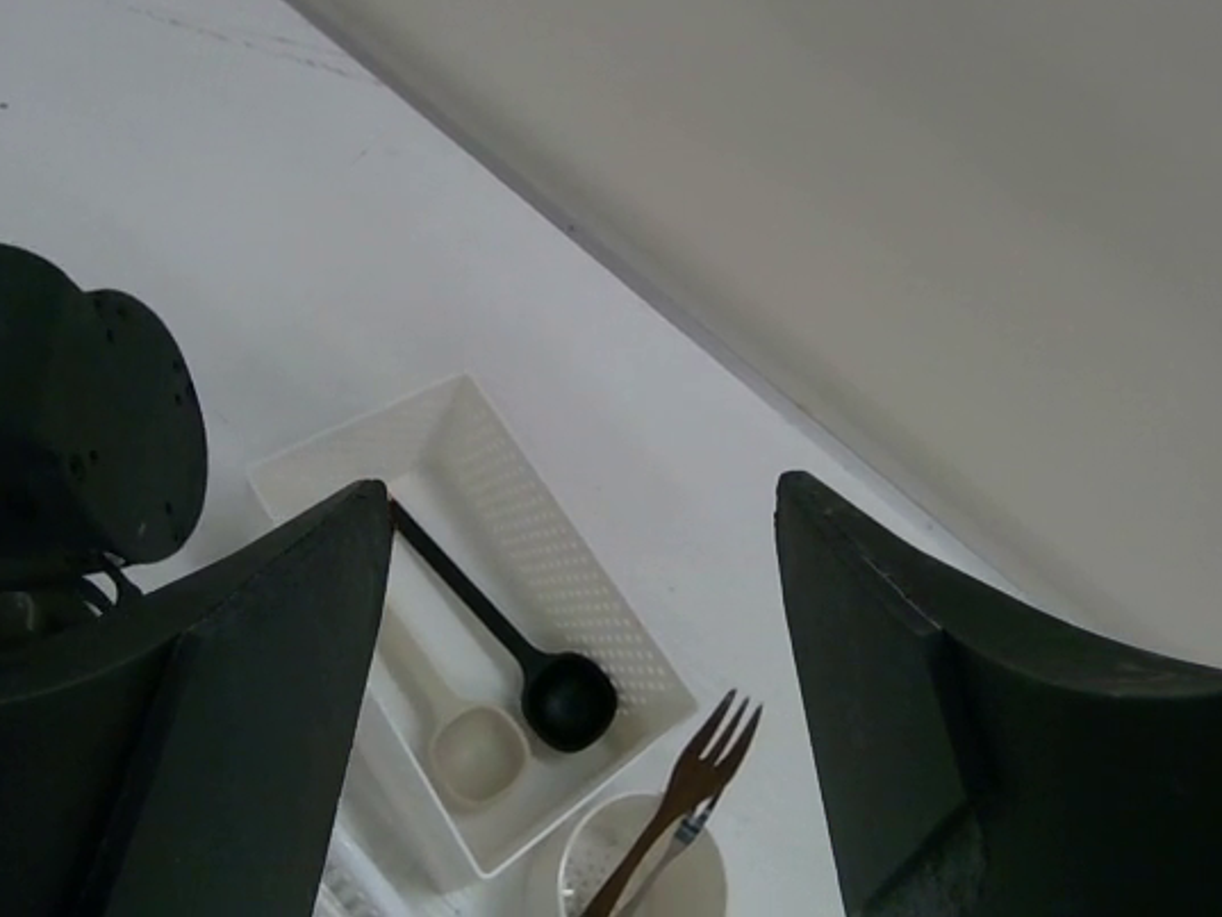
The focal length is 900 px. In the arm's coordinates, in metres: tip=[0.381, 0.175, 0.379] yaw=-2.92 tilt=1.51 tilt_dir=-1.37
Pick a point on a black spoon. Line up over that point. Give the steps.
Black spoon: pixel (567, 701)
Where the gripper would land: (367, 844)
Offset right in the picture ≈ 0.086 m
Offset up in the picture ≈ 0.065 m
Picture right, in the arm's axes = (cos(yaw), sin(yaw)) = (cos(-2.92), sin(-2.92)) = (-0.976, -0.220)
Picture up, in the arm's axes = (-sin(yaw), cos(yaw)) = (0.220, -0.976)
Move = offset right × picture right + offset up × picture up = 0.086 × (-0.976, -0.220) + 0.065 × (0.220, -0.976) = (-0.070, -0.082) m
Goal = tip + move = (0.381, 0.175) + (-0.070, -0.082) = (0.311, 0.093) m
Distance to move = √((-0.070)² + (-0.082)²) = 0.108 m
Already lined up (within 0.02 m)? 0.108 ≥ 0.02, so no
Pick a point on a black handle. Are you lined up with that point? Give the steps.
Black handle: pixel (424, 544)
Where the gripper would land: (367, 844)
Offset right in the picture ≈ 0.007 m
Offset up in the picture ≈ 0.146 m
Picture right, in the arm's axes = (cos(yaw), sin(yaw)) = (cos(-2.92), sin(-2.92)) = (-0.976, -0.220)
Picture up, in the arm's axes = (-sin(yaw), cos(yaw)) = (0.220, -0.976)
Move = offset right × picture right + offset up × picture up = 0.007 × (-0.976, -0.220) + 0.146 × (0.220, -0.976) = (0.025, -0.144) m
Goal = tip + move = (0.381, 0.175) + (0.025, -0.144) = (0.406, 0.031) m
Distance to move = √(0.025² + (-0.144)²) = 0.146 m
Lined up (within 0.02 m)? 0.146 ≥ 0.02, so no
